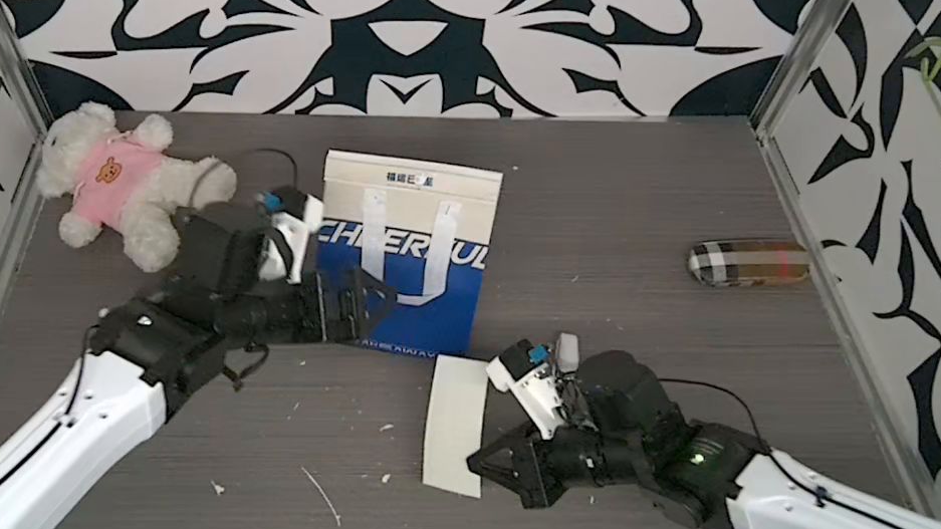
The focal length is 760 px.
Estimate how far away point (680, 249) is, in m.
1.06
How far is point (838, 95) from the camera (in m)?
1.09
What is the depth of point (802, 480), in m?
0.56
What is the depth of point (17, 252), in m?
1.11
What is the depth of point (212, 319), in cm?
59.3
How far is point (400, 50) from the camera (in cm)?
116.5
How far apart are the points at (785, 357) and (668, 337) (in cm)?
19.6
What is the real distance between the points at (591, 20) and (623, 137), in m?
0.22
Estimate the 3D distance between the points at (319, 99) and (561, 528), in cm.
72.3
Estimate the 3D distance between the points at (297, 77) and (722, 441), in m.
0.81
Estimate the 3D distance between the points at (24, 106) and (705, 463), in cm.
106.3
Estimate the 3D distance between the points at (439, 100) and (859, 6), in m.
0.61
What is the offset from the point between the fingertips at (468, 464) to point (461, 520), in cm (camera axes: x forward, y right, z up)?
5.6, -0.1, -8.2
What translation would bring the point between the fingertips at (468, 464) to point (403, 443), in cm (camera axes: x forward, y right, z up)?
11.6, -6.3, -1.5
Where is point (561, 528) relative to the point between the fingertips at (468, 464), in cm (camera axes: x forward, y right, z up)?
4.8, 10.9, -8.8
